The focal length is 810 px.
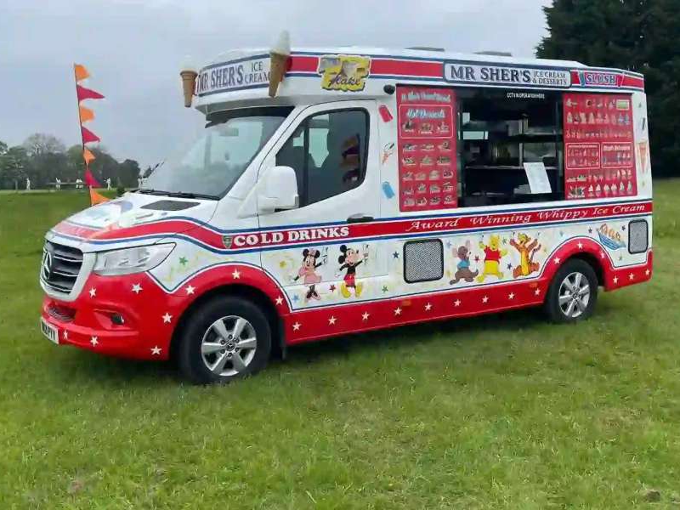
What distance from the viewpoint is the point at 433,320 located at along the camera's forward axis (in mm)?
7734

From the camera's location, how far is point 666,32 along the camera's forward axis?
1793 inches

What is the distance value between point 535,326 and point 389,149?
8.76ft

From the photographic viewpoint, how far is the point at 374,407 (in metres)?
5.81

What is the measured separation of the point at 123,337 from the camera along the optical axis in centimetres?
590

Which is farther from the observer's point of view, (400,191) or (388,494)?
(400,191)

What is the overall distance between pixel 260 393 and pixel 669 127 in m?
45.2

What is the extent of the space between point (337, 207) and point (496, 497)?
9.98 ft

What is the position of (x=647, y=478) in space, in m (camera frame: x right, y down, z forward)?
(1.75, 1.27, 4.63)

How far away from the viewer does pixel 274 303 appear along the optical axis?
6.51m

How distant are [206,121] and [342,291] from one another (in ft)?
6.87

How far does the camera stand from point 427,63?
23.9 feet

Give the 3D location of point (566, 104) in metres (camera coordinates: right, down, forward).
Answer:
(2.32, -1.54, 8.28)

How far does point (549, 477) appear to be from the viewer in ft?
15.2

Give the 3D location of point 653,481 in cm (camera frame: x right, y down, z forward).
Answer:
(177, 128, 459)

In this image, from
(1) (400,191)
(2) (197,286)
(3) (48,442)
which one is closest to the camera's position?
(3) (48,442)

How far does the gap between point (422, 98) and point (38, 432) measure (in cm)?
426

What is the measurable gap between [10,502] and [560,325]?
5825 millimetres

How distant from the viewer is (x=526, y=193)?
315 inches

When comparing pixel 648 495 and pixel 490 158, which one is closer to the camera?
pixel 648 495

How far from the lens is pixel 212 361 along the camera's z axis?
6274 mm

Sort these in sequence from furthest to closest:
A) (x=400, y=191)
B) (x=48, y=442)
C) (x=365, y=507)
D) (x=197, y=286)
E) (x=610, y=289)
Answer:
(x=610, y=289) → (x=400, y=191) → (x=197, y=286) → (x=48, y=442) → (x=365, y=507)
